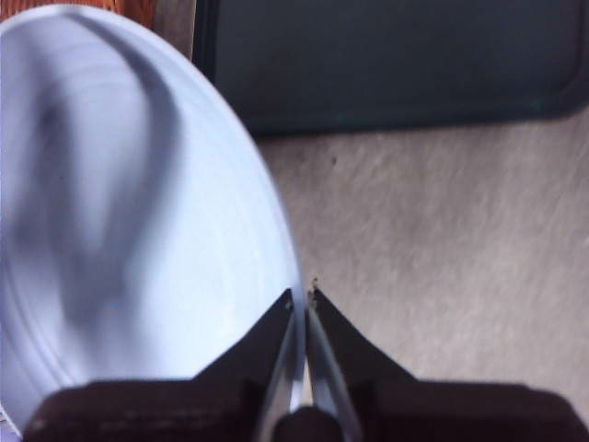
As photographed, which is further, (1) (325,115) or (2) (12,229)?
(1) (325,115)

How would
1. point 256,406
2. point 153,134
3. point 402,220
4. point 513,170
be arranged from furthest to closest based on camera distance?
point 402,220 > point 513,170 > point 153,134 > point 256,406

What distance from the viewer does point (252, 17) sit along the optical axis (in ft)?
0.99

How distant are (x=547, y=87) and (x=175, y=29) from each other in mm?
277

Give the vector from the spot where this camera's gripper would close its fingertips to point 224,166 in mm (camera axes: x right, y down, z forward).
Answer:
(-27, -44, 9)

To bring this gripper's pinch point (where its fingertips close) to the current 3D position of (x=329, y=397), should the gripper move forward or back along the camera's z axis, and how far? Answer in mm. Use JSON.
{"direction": "back", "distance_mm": 44}

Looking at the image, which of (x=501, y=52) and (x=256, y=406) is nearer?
(x=256, y=406)

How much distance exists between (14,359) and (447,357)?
214mm

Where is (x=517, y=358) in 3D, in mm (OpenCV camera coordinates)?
(111, 72, 215)

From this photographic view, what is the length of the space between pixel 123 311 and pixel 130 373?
26mm

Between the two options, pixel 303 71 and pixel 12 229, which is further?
pixel 303 71

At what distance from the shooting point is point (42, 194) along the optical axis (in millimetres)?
183

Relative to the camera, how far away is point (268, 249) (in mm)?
143

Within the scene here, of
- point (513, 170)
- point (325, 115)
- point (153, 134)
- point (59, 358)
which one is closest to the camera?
point (153, 134)

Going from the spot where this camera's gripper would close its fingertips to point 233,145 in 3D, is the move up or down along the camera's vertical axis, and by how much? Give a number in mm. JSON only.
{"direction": "up", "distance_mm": 50}

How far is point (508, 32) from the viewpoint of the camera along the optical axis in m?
0.22

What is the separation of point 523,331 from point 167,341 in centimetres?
17.4

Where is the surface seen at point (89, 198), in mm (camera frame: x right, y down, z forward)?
(-90, -9, 178)

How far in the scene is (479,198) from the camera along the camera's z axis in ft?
0.74

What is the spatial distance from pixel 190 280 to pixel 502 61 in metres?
0.20

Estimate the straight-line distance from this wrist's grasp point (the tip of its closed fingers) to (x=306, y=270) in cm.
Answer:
14.0

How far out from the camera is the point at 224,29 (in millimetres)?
314

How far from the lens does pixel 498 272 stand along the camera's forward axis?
221mm

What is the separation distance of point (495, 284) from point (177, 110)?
0.18 meters

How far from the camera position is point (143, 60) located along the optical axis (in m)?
0.14

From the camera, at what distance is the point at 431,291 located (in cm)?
23.6

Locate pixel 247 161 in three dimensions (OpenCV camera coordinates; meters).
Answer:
(-0.018, -0.019, 0.133)
